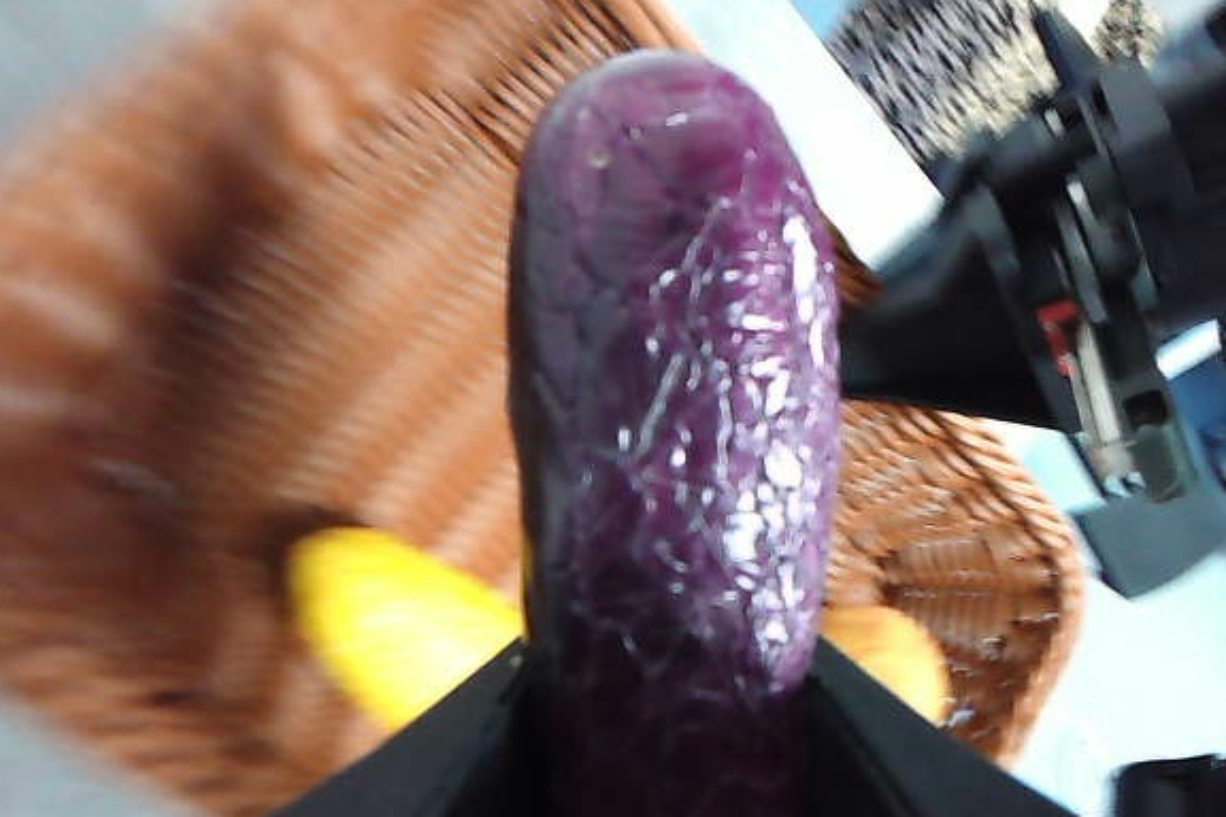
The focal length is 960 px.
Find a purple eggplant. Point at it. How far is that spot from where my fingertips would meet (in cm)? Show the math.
Where the fingertips would meet: pixel (664, 660), depth: about 13.3 cm
Purple eggplant: pixel (682, 505), depth: about 9.6 cm
Forward = object depth - fingertip depth = 9.6 - 13.3 = -3.7 cm
Right of the fingertips: about 0.2 cm
Down from the fingertips: about -2.3 cm
Total distance = sqrt(forward^2 + right^2 + down^2) = sqrt((-3.7)^2 + 0.2^2 + (-2.3)^2) = 4.4 cm
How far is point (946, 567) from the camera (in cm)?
33.8
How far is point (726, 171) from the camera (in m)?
0.093
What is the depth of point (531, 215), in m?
0.096
